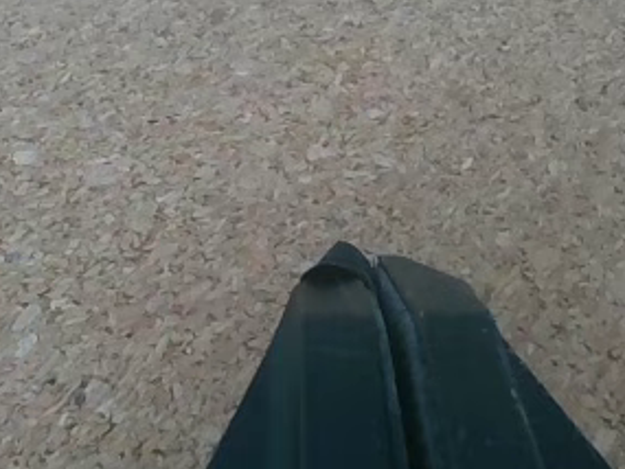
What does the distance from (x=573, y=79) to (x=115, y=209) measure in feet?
0.242

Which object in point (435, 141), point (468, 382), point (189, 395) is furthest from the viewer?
point (435, 141)

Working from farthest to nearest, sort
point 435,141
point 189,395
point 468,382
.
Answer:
1. point 435,141
2. point 189,395
3. point 468,382

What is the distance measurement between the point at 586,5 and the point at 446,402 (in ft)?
0.328

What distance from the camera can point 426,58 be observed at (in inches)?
5.44

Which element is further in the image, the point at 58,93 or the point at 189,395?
the point at 58,93

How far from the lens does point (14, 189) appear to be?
0.120m

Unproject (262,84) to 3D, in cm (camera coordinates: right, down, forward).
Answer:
(-0.8, -2.4, 13.4)

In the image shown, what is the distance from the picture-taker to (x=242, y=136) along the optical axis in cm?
12.7

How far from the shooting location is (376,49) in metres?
0.140

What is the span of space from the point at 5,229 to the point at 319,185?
44mm

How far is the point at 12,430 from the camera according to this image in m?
0.096

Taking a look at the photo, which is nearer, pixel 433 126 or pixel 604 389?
pixel 604 389

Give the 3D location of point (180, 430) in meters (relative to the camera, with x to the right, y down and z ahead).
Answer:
(-0.015, 0.022, 0.096)

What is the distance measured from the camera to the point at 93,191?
0.120m

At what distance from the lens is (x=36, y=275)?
0.110 metres

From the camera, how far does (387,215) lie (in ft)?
0.382

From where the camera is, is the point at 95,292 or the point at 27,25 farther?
the point at 27,25

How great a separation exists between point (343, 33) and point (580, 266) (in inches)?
2.27

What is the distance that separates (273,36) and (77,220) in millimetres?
48

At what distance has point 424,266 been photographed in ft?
0.335

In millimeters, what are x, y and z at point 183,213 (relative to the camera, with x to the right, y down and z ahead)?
(-18, -3, 117)
